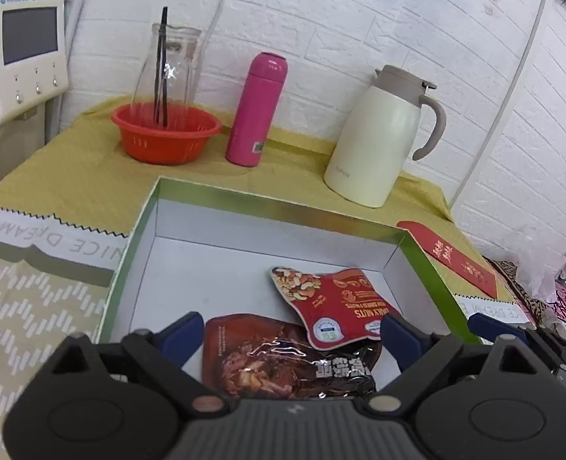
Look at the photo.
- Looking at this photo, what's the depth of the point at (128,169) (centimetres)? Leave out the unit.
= 38.9
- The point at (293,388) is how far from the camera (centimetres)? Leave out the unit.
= 18.9
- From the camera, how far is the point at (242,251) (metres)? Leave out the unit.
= 0.320
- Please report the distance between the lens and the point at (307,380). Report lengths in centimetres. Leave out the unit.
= 19.5
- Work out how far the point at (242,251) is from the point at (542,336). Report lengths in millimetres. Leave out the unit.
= 300
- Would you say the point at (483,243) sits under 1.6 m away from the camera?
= yes
